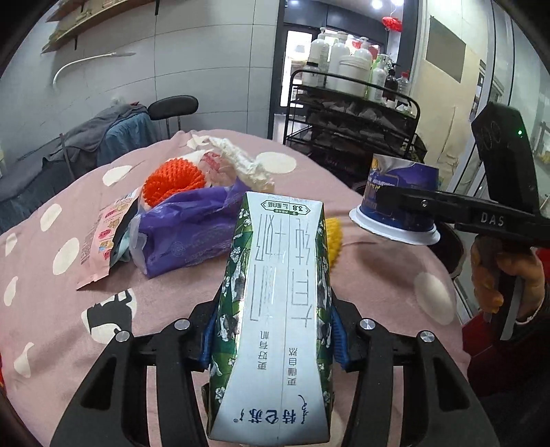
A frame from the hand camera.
**Question:** Quick one: depth of point (240, 226) in mm?
**Answer:** ~100 millimeters

**Question:** Distance between point (240, 226) and point (414, 308) please
I need it in mm.
**Answer:** ~175 millimeters

**Question:** If I'm looking through this camera, how far away is point (268, 128) in mm?
**Answer:** ~1264 millimeters

